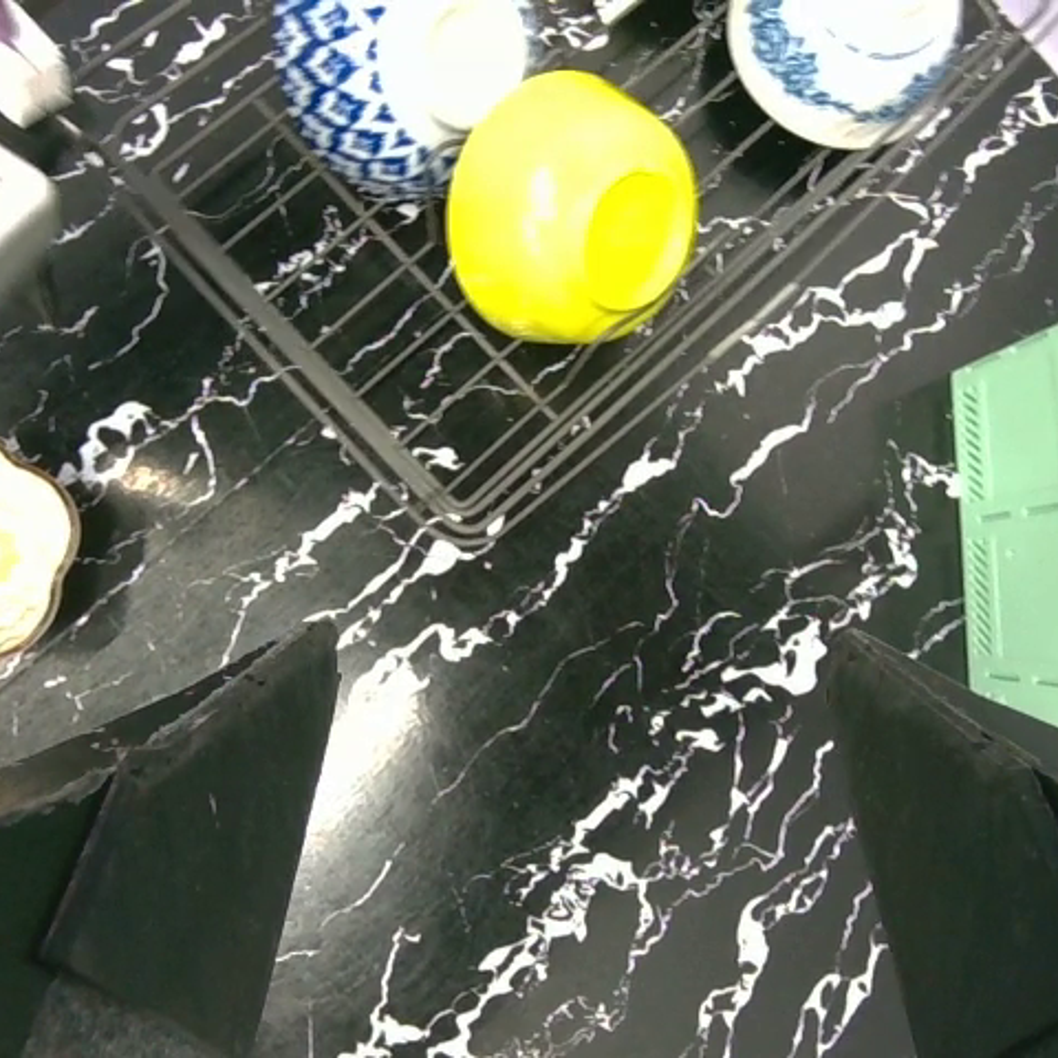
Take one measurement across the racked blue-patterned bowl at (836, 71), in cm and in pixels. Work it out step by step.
True span ≈ 9.8 cm
Opposite edges: (739, 74), (944, 74)
Apparent span = 944 − 739 = 205 px
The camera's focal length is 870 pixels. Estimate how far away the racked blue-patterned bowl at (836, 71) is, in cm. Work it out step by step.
Depth = focal length × true span / apparent span = 870 × 9.8 / 205 = 41.6 cm
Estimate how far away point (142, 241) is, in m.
0.406
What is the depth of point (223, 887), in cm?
10.4
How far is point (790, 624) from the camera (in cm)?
44.3
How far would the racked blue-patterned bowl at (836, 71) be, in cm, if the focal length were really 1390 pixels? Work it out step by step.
Depth = focal length × true span / apparent span = 1390 × 9.8 / 205 = 66.4 cm
